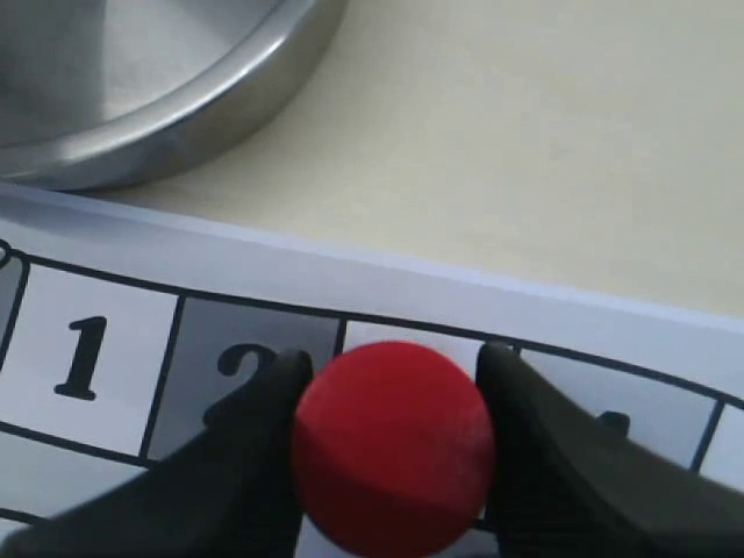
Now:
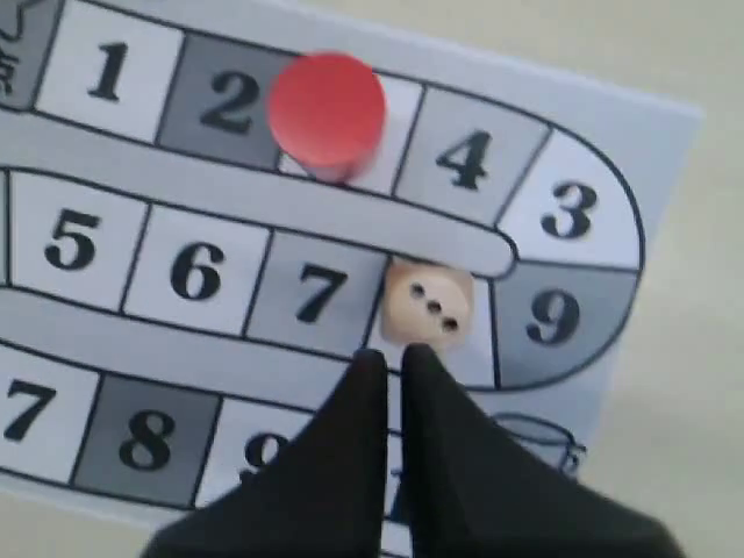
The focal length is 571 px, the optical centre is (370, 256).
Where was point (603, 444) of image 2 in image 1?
out of view
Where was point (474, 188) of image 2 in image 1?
hidden
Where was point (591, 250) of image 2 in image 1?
out of view
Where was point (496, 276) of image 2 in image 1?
out of view
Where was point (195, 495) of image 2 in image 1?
out of view
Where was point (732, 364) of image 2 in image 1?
out of view
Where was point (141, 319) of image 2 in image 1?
out of view
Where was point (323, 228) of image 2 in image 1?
out of view
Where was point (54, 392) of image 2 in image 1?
out of view
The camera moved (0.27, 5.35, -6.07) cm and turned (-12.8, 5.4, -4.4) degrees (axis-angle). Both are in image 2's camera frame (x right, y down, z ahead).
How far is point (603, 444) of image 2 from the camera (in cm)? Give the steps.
In image 1: out of view, so can't triangulate
Depth by eye ≈ 21.6 cm
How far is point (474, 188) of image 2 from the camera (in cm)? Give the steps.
In image 1: hidden, so can't triangulate
Depth by eye ≈ 21.2 cm
